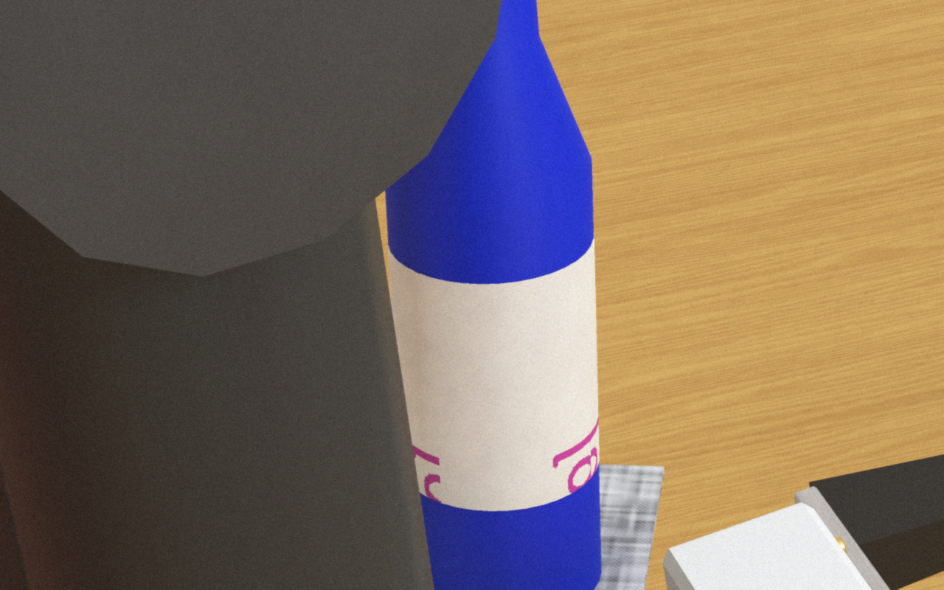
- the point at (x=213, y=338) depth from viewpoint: 0.5 m.
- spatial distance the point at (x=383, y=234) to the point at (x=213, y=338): 2.4 m.
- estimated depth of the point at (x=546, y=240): 0.9 m.
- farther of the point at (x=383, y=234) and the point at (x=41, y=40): The point at (x=383, y=234).
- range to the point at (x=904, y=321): 2.8 m.
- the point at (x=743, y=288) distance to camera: 2.8 m.
